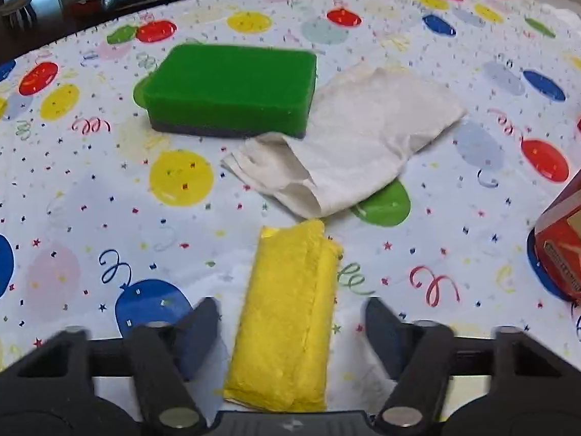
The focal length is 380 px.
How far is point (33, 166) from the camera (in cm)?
22.7
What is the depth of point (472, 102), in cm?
27.9
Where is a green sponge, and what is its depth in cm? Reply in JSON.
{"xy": [234, 92], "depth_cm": 22.3}
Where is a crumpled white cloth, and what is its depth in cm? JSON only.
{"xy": [356, 140], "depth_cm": 24.0}
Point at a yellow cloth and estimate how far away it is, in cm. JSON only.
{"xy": [290, 323], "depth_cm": 14.7}
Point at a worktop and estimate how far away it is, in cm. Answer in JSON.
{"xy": [82, 201], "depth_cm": 21.1}
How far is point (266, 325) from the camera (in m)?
0.149
